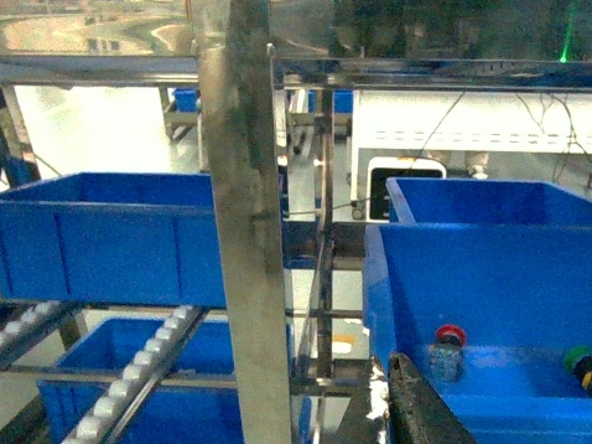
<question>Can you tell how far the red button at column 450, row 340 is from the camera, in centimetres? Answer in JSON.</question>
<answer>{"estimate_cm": 59.7}</answer>
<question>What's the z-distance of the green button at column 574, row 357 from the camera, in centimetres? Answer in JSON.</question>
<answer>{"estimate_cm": 55.9}</answer>
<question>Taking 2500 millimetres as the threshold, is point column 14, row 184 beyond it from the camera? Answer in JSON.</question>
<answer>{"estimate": false}</answer>
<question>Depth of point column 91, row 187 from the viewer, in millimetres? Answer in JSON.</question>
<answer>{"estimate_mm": 1063}</answer>
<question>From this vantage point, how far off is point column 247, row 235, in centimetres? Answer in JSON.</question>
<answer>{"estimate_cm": 28.9}</answer>
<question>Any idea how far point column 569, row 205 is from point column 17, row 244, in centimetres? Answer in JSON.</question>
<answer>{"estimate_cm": 94.5}</answer>
